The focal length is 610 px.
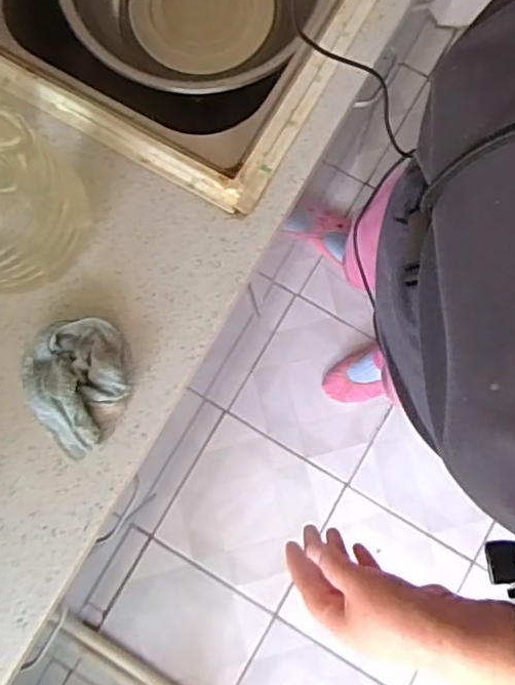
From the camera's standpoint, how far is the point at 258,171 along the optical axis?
2.243ft

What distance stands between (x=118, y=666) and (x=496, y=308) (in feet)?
4.094

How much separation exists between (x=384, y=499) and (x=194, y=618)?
453 millimetres

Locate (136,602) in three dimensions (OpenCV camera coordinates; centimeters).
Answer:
(-24.1, 51.6, 130.3)

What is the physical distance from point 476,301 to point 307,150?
0.438 metres

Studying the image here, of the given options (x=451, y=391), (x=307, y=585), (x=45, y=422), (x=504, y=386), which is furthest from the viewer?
(x=45, y=422)

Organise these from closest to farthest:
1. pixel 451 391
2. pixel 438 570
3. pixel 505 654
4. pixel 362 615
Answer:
1. pixel 451 391
2. pixel 505 654
3. pixel 362 615
4. pixel 438 570

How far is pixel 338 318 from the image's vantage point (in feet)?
4.430

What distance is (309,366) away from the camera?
132.6 centimetres

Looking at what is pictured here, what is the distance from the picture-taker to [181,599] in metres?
1.310

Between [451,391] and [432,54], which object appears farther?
[432,54]

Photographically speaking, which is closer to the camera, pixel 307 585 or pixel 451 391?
pixel 451 391

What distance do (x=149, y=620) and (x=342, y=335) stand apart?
27.53 inches

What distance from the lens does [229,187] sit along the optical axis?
2.232ft

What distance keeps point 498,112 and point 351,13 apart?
49.3cm

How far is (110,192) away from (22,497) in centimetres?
34.3

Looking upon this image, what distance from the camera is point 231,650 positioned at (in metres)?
1.294

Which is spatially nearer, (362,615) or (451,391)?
(451,391)

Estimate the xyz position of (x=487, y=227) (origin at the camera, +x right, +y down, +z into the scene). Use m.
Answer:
(0.110, -0.056, 0.285)

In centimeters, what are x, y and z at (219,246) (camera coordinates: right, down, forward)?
(-4.3, -11.0, 68.7)

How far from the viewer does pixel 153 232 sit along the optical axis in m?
0.688

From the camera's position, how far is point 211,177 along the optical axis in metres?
0.684

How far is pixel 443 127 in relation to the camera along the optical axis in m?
0.320
